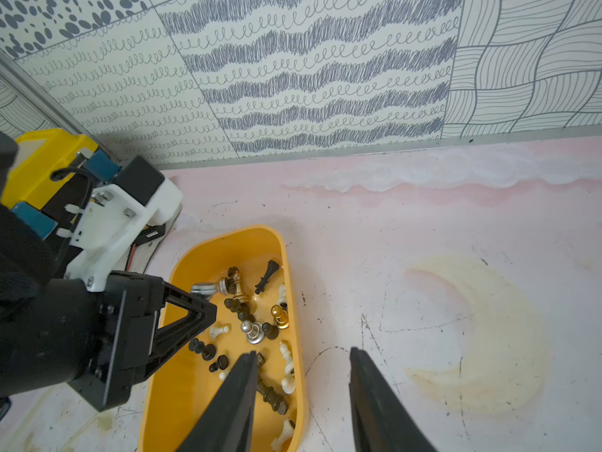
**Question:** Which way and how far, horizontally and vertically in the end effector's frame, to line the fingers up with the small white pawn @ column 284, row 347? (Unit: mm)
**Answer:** Left 19 mm; down 172 mm

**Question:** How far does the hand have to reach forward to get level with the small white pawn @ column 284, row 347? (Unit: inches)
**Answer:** Approximately 5.7 in

